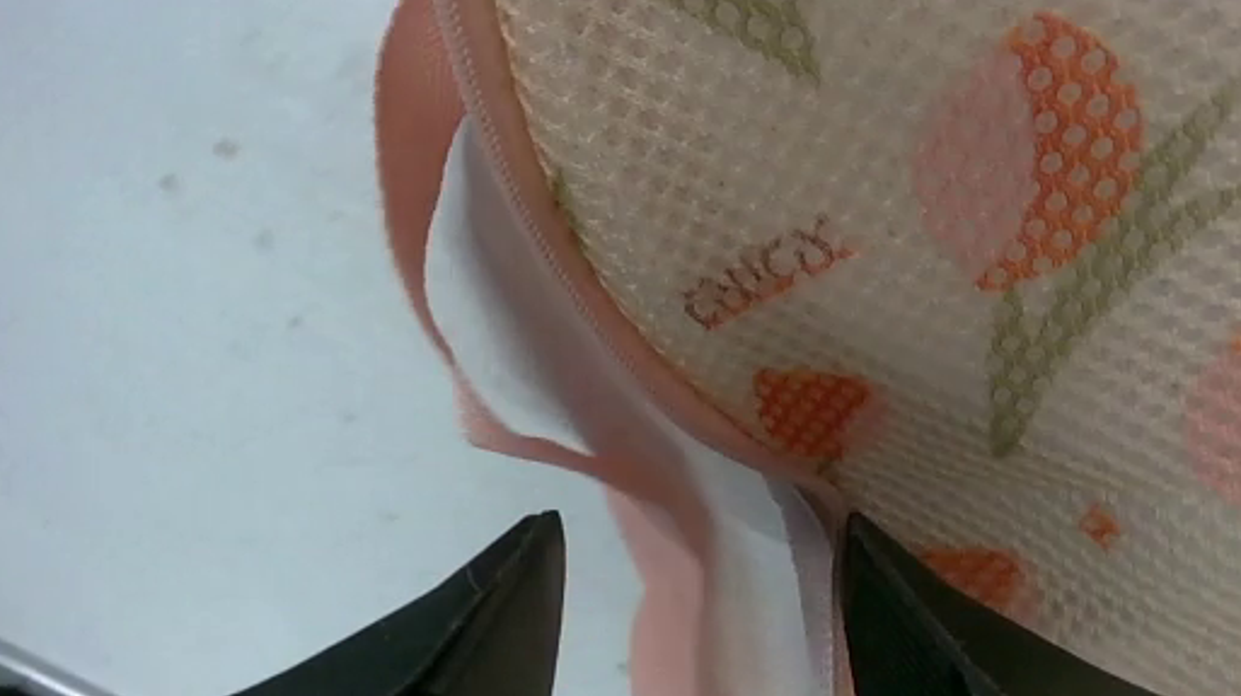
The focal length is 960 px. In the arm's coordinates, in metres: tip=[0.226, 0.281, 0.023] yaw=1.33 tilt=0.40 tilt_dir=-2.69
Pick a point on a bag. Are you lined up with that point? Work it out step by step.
Bag: at (983, 155)
Where the gripper would land: (705, 479)
Error right in the image ≈ 0.035 m
Error up in the image ≈ 0.058 m
Image right, in the arm's axes = (cos(yaw), sin(yaw)) = (cos(1.33), sin(1.33)) = (0.238, 0.971)
Image up, in the arm's axes = (-sin(yaw), cos(yaw)) = (-0.971, 0.238)
Move = error right × image right + error up × image up = 0.035 × (0.238, 0.971) + 0.058 × (-0.971, 0.238) = (-0.048, 0.048) m
New position = tip + move = (0.226, 0.281) + (-0.048, 0.048) = (0.178, 0.329) m
Length of the move = √((-0.048)² + 0.048²) = 0.068 m
Lined up (within 0.02 m)? 0.068 ≥ 0.02, so no
